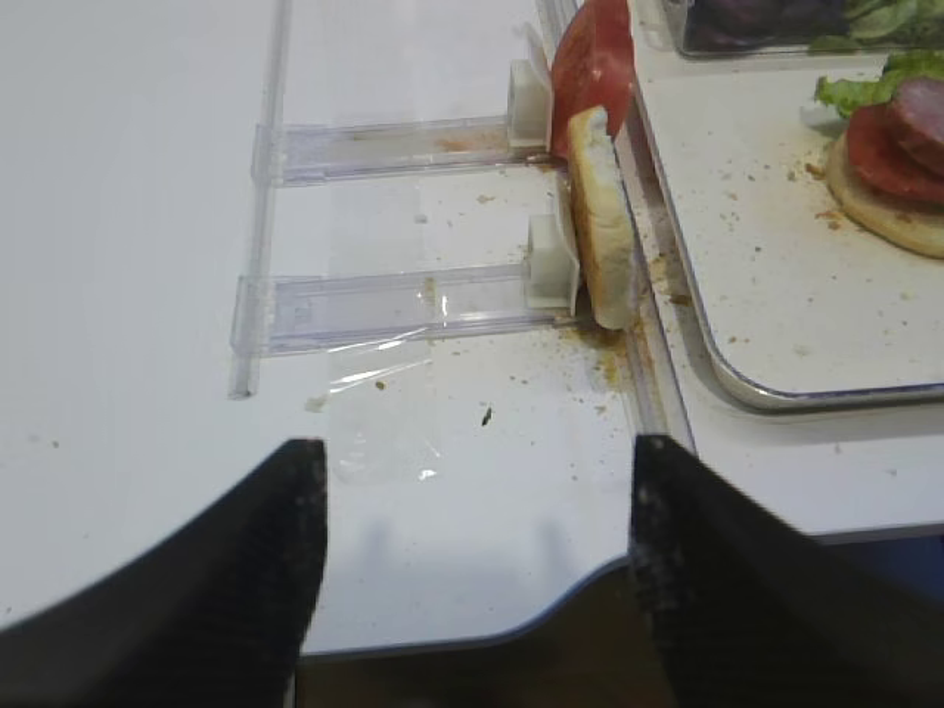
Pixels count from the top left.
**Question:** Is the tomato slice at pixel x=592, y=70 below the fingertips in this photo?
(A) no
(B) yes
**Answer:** A

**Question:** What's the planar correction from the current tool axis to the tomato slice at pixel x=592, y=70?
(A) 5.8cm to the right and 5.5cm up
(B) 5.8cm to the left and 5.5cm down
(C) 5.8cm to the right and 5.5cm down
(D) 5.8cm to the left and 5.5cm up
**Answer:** A

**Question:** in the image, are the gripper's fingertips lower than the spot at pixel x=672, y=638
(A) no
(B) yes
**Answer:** A

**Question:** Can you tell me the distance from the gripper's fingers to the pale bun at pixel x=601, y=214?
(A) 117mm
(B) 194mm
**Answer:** B

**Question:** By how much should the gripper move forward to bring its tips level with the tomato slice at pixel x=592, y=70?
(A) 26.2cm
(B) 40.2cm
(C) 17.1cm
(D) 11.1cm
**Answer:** A

